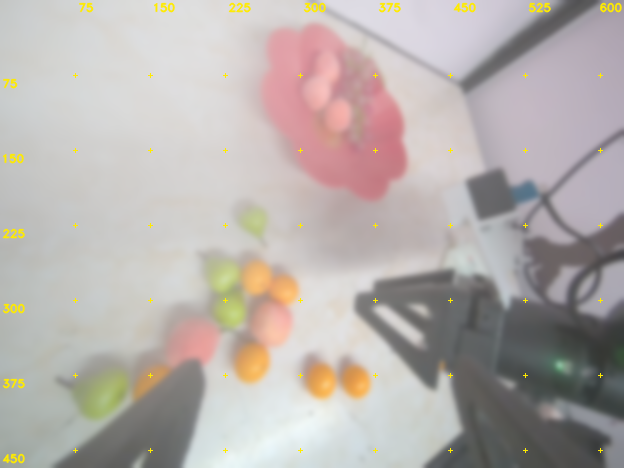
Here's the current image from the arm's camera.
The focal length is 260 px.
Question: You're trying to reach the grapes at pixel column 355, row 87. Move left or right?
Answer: Right

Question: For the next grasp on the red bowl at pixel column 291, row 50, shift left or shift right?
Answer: Left

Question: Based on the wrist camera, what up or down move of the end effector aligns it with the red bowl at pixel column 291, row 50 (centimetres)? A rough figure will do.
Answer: Up by 13 cm

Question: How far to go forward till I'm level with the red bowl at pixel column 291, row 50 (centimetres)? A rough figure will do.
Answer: 36 cm

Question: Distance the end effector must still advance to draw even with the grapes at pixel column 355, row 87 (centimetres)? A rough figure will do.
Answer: 39 cm

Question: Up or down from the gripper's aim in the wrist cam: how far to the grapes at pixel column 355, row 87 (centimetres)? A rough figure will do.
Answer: Up by 8 cm

